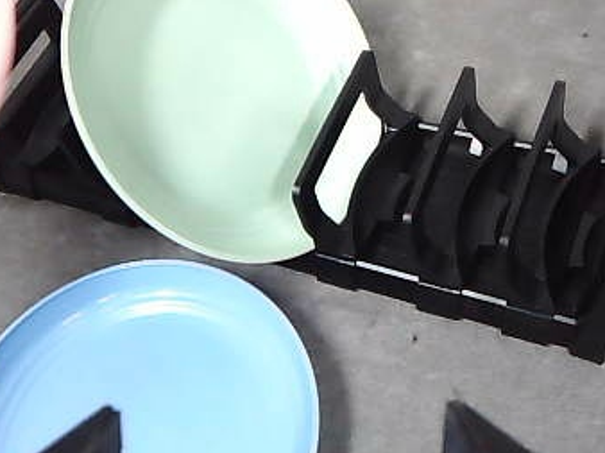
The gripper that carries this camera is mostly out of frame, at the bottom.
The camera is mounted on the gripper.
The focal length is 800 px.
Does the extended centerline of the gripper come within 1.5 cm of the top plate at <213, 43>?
no

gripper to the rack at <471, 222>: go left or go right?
Hmm, right.

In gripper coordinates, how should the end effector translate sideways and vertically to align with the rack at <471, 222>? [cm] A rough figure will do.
It's 11 cm to the right and 8 cm down.

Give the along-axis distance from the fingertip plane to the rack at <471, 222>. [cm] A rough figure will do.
Close to 31 cm.

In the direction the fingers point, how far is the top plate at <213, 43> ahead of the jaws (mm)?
The top plate at <213, 43> is 367 mm ahead.

